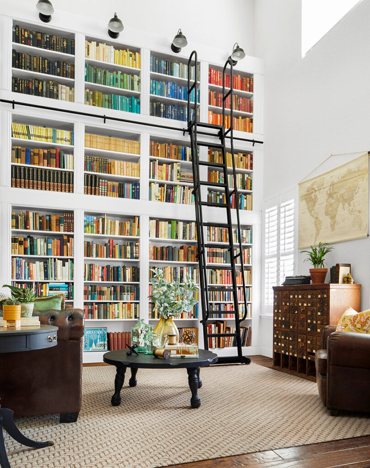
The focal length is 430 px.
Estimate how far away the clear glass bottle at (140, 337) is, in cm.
367.4
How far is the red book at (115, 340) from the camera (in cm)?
560.5
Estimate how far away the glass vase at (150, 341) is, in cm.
365.0
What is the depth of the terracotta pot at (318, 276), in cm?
466.4
